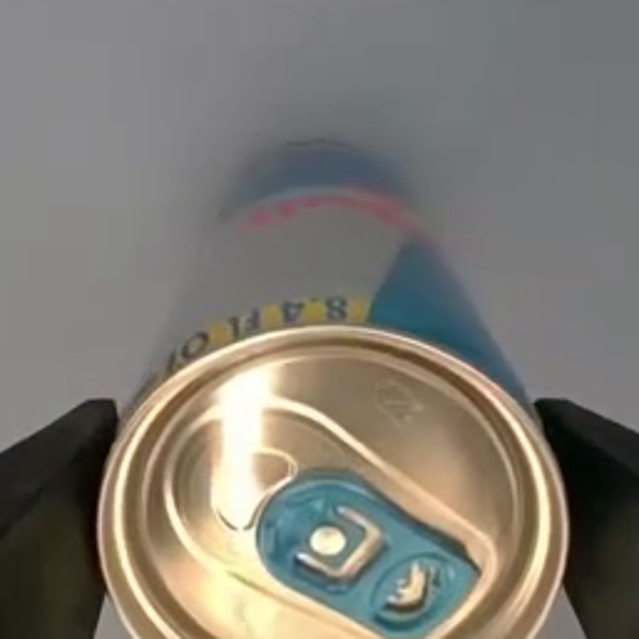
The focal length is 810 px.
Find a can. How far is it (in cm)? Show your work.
Pixel: (331, 513)
Edges: (153, 363), (563, 555)
Size in pixels = √((563 - 153)² + (555 - 363)²) = 453 px
Real size ≈ 4.9 cm
Distance = focal length × real size / size in pixels = 810 × 4.9 / 453 = 8.8 cm
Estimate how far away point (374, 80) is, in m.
0.197
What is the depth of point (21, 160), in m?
0.211
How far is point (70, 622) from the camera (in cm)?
8.5
